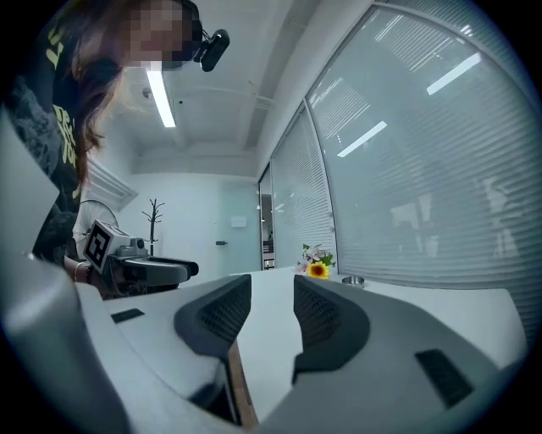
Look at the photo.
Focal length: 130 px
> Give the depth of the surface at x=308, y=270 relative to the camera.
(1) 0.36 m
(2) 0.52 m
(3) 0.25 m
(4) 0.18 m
(2)
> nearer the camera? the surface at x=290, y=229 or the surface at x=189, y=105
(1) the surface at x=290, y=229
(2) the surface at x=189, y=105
(1)
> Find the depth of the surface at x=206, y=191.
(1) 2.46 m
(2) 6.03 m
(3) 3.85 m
(1)
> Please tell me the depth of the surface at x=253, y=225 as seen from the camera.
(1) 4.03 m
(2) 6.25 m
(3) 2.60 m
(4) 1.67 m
(3)
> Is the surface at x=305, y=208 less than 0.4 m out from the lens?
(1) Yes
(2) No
(2)
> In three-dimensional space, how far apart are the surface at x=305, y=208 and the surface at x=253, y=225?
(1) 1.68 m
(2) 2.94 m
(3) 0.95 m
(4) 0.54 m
(1)
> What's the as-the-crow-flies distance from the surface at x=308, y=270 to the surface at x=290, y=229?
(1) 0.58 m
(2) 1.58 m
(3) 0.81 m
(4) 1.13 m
(3)
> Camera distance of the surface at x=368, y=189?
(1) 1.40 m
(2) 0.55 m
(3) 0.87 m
(2)
